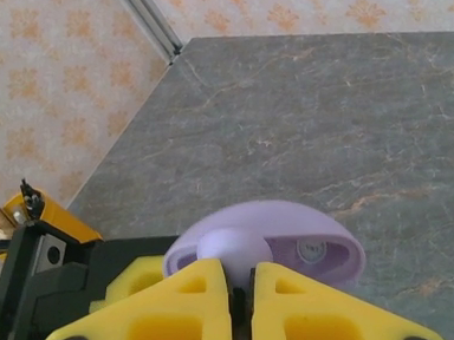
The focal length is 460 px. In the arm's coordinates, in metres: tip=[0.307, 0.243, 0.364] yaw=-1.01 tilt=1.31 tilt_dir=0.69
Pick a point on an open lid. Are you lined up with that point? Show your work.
Open lid: pixel (318, 248)
Spot straight below the gripper: (246, 286)
Offset right in the image ~ 0.012 m
Offset up in the image ~ 0.014 m
Image right, in the arm's axes = (cos(yaw), sin(yaw)) = (cos(-1.01), sin(-1.01)) = (0.532, -0.847)
Image up, in the arm's axes = (-sin(yaw), cos(yaw)) = (0.847, 0.532)
Move = offset right * image right + offset up * image up = 0.012 * (0.532, -0.847) + 0.014 * (0.847, 0.532) = (0.018, -0.003) m
Goal = tip + move = (0.307, 0.243) + (0.018, -0.003) = (0.325, 0.240) m
Length of the move = sqrt(0.018**2 + (-0.003)**2) = 0.018 m
Lined up (within 0.02 m)? 0.018 < 0.02, so yes
